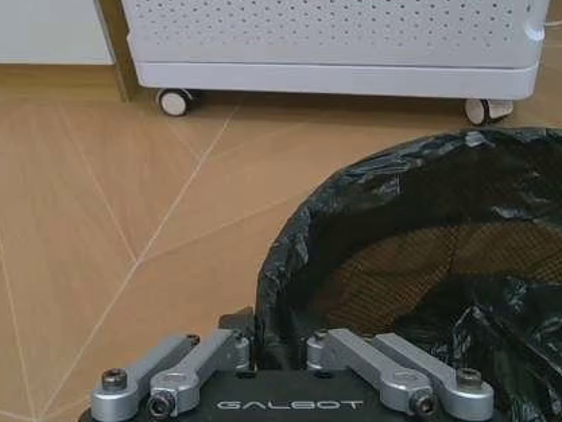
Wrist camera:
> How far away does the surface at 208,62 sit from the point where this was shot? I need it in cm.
75.9
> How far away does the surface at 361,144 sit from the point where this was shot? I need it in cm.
74.4
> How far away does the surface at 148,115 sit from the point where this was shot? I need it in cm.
86.0
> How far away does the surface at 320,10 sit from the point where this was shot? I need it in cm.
66.9
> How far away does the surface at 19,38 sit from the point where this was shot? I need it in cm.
85.2
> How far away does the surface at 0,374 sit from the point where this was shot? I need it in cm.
50.1
